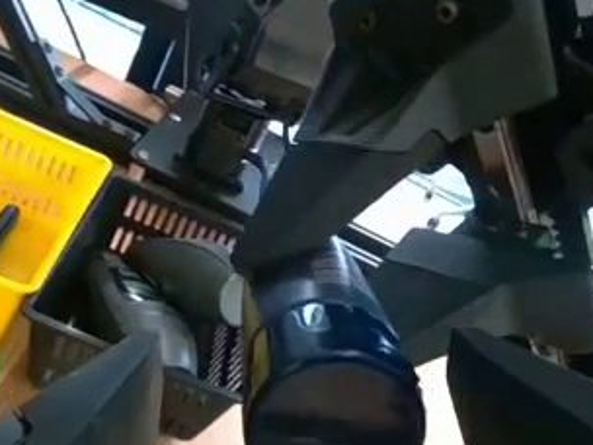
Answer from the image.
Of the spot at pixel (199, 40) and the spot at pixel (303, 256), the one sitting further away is the spot at pixel (199, 40).
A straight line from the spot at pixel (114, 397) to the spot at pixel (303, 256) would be 6.4 centimeters long.
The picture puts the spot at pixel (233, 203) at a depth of 50.7 centimeters.
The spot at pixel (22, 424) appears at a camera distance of 6.7 centimeters.
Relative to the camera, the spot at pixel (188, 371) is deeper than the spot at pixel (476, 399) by 19.5 centimeters.
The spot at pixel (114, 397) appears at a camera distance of 7.5 centimeters.
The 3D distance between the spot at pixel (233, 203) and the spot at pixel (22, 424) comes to 44.3 centimeters.
